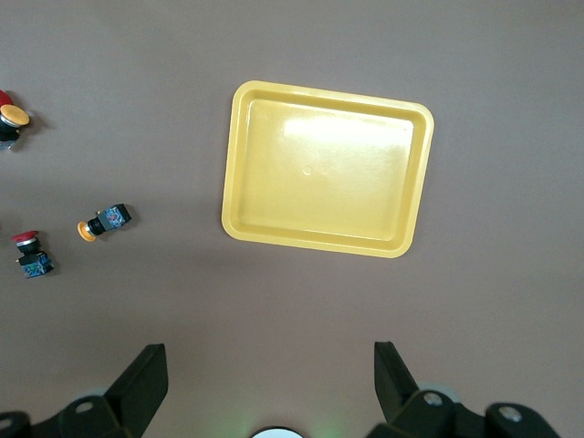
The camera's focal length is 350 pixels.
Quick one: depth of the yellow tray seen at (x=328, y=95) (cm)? It's about 57.6 cm away.
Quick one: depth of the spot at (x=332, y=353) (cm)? It's about 67.9 cm away.
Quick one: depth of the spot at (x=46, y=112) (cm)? It's about 59.8 cm away.
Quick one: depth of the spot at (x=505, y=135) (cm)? It's about 60.7 cm away.
